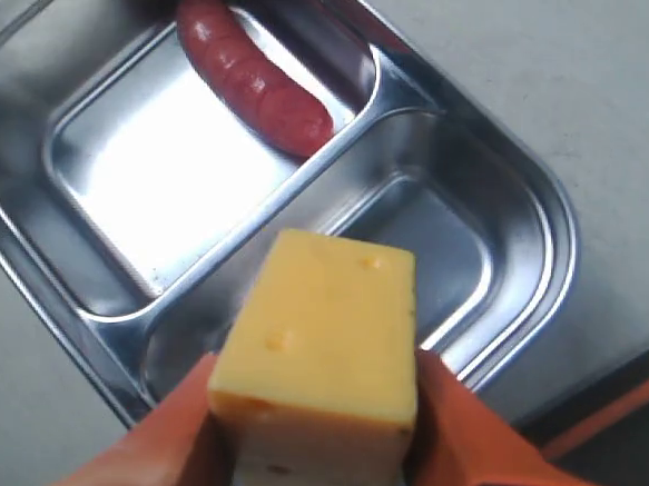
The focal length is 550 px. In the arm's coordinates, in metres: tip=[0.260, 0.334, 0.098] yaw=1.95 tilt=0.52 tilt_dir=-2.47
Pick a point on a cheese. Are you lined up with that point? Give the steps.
Cheese: at (325, 323)
Spot straight below the gripper: (320, 389)
Error right in the picture ≈ 0.004 m
Error up in the picture ≈ 0.013 m
Picture right, in the arm's axes = (cos(yaw), sin(yaw)) = (cos(1.95), sin(1.95)) = (-0.370, 0.929)
Picture up, in the arm's axes = (-sin(yaw), cos(yaw)) = (-0.929, -0.370)
Move = error right * picture right + error up * picture up = 0.004 * (-0.370, 0.929) + 0.013 * (-0.929, -0.370) = (-0.014, -0.001) m
Goal = tip + move = (0.260, 0.334) + (-0.014, -0.001) = (0.246, 0.333) m
Distance to move = sqrt((-0.014)^2 + (-0.001)^2) = 0.014 m
Lined up (within 0.02 m)? 0.014 < 0.02, so yes
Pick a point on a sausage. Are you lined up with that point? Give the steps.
Sausage: at (253, 78)
Spot straight below the gripper: (320, 389)
Error right in the picture ≈ -0.042 m
Error up in the picture ≈ 0.111 m
Picture right, in the arm's axes = (cos(yaw), sin(yaw)) = (cos(1.95), sin(1.95)) = (-0.370, 0.929)
Picture up, in the arm's axes = (-sin(yaw), cos(yaw)) = (-0.929, -0.370)
Move = error right * picture right + error up * picture up = -0.042 * (-0.370, 0.929) + 0.111 * (-0.929, -0.370) = (-0.088, -0.080) m
Goal = tip + move = (0.260, 0.334) + (-0.088, -0.080) = (0.172, 0.254) m
Distance to move = sqrt((-0.088)^2 + (-0.080)^2) = 0.119 m
Lined up (within 0.02 m)? 0.119 >= 0.02, so no
